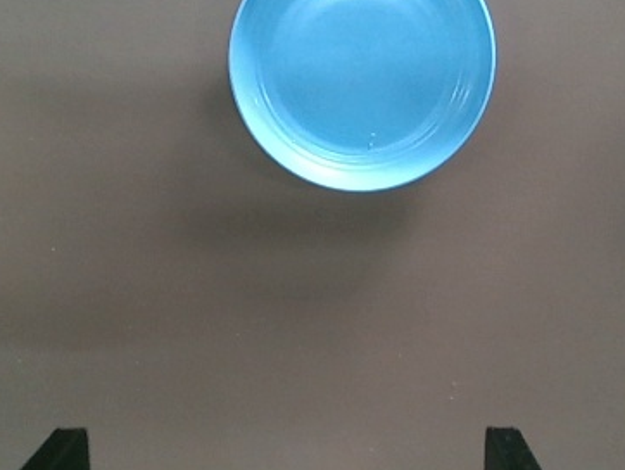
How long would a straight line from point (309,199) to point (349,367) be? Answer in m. roughly 0.166 m
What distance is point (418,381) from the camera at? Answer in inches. roughly 24.6 in
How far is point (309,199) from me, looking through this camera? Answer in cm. roughly 55.6 cm
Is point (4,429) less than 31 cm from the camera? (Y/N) N
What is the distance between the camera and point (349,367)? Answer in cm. roughly 61.9 cm
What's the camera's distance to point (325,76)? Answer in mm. roughly 511 mm
